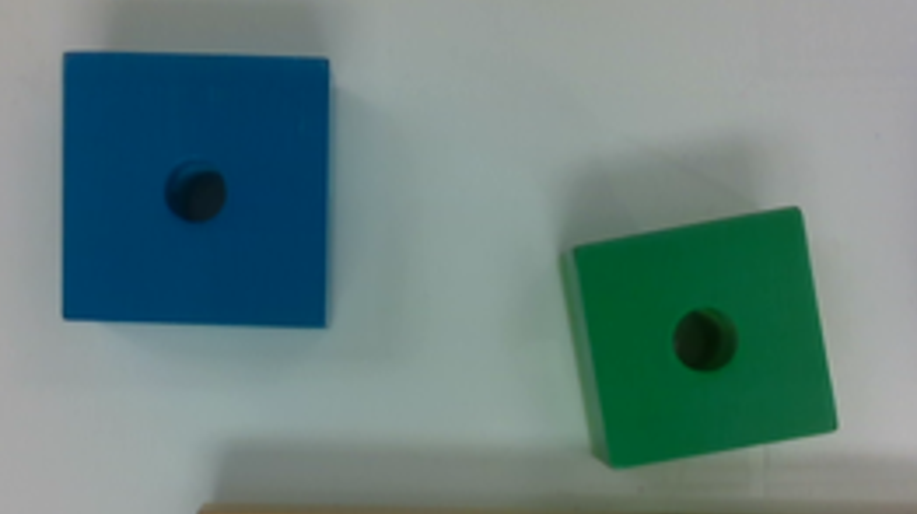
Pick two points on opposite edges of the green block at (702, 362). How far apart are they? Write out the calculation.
Physical size: about 5.7 cm
Edges: (679, 234), (719, 450)
Size in the image = sqrt((719 - 679)^2 + (450 - 234)^2) = 220 px
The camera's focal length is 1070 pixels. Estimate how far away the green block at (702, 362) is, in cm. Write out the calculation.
Depth = focal length * physical size / size in the image = 1070 * 5.7 / 220 = 27.7 cm
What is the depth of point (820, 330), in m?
0.277
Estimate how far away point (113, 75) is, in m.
0.277
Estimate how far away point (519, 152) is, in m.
0.306
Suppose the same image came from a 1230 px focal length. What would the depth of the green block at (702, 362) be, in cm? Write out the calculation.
Depth = focal length * physical size / size in the image = 1230 * 5.7 / 220 = 31.9 cm
